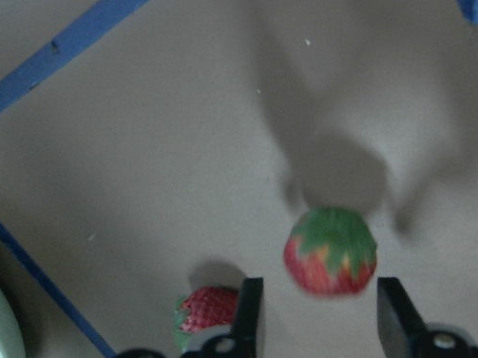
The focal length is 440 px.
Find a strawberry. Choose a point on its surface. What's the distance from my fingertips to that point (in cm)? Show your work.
Where the fingertips would meet: at (319, 304), depth ≈ 16.0 cm
Strawberry: at (330, 248), depth ≈ 14.8 cm
Ahead = object depth - fingertip depth = 14.8 - 16.0 = -1.2 cm
Right of the fingertips ≈ 0.2 cm
Down from the fingertips ≈ -2.3 cm
Total distance = √(ahead² + right² + down²) = √((-1.2)² + 0.2² + (-2.3)²) = 2.6 cm
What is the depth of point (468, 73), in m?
0.137
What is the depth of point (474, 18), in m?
0.130
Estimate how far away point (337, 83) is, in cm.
14.8
